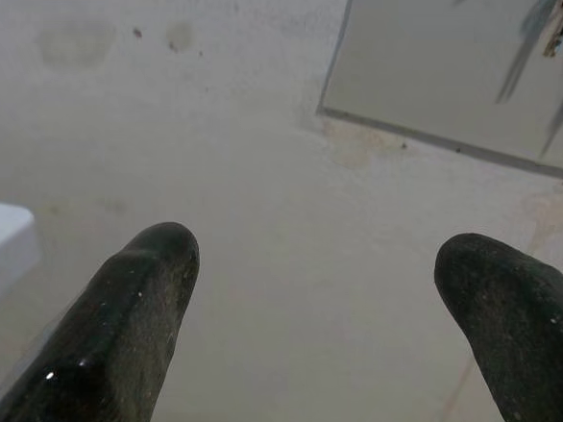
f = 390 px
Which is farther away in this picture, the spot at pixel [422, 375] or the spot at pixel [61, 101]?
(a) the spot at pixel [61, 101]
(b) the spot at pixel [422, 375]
b

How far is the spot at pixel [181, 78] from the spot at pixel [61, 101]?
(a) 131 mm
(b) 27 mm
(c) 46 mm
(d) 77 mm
a

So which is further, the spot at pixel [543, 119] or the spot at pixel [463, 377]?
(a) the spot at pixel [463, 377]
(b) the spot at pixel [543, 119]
a

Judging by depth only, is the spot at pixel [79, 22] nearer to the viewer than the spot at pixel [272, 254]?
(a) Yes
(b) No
a

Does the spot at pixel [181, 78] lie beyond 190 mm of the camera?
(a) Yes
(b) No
a

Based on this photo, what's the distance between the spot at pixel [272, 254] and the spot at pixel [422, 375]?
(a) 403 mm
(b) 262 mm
b

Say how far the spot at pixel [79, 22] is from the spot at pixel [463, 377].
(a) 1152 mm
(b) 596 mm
b

